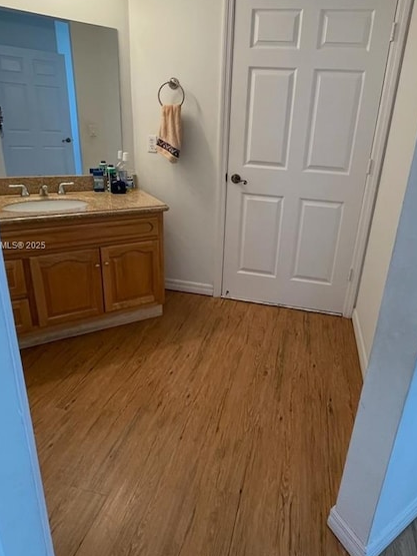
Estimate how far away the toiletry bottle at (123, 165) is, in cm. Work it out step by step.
Edges: (126, 151), (125, 184)
Actual span: about 23.7 cm
Span in pixels = sqrt((126 - 125)^2 + (184 - 151)^2) = 33 px
Focal length: about 350 px
Distance from the camera = focal length * actual span / span in pixels = 350 * 23.7 / 33 = 251.4 cm
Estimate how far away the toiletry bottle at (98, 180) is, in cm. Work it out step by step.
Edges: (96, 167), (101, 192)
Actual span: about 17.4 cm
Span in pixels = sqrt((101 - 96)^2 + (192 - 167)^2) = 25 px
Distance from the camera = focal length * actual span / span in pixels = 350 * 17.4 / 25 = 243.6 cm
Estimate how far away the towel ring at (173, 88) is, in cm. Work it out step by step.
Edges: (175, 77), (160, 106)
Actual span: about 22.0 cm
Span in pixels = sqrt((175 - 160)^2 + (106 - 77)^2) = 33 px
Distance from the camera = focal length * actual span / span in pixels = 350 * 22.0 / 33 = 233.3 cm
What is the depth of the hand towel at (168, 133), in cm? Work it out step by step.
Edges: (170, 104), (170, 162)
Actual span: about 39.1 cm
Span in pixels = 162 - 104 = 58 px
Distance from the camera = focal length * actual span / span in pixels = 350 * 39.1 / 58 = 235.9 cm
